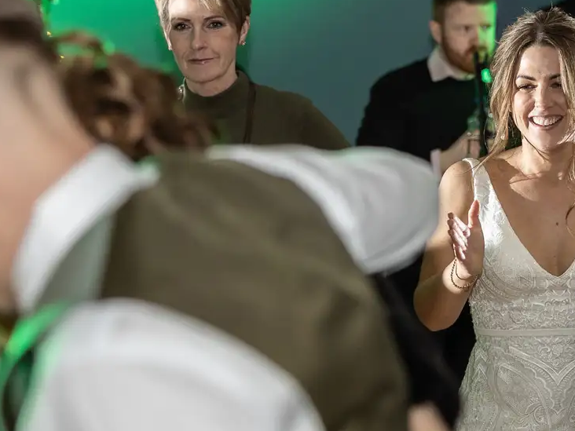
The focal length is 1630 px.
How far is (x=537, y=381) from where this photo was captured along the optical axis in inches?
144

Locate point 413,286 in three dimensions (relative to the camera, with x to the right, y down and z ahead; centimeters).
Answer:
(42, 23, 541)

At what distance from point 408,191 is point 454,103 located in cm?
456

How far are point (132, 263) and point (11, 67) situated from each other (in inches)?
8.0

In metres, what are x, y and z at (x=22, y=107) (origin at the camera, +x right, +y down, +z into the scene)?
(-0.20, -0.08, 1.24)

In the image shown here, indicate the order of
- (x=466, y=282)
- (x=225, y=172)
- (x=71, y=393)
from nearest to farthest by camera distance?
(x=71, y=393) → (x=225, y=172) → (x=466, y=282)

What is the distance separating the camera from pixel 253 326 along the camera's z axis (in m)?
1.13

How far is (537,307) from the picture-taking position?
12.1ft

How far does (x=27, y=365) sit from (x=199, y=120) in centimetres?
37

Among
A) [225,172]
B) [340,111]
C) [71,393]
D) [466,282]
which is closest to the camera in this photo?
[71,393]

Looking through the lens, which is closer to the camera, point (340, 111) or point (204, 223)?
point (204, 223)

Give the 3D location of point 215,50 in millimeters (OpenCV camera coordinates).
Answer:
(-161, -373, 3752)

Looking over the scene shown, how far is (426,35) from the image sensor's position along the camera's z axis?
24.5 feet

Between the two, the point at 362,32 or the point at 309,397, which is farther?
the point at 362,32

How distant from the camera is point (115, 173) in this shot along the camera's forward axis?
4.07 feet

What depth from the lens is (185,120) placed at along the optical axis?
1484mm

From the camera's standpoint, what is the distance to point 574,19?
148 inches

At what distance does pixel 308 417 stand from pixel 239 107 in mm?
2652

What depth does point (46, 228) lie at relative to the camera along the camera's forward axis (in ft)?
3.97

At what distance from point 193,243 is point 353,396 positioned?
165 millimetres

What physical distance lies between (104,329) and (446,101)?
5.06 metres

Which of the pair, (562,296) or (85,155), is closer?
(85,155)

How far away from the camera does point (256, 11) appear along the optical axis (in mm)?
7329
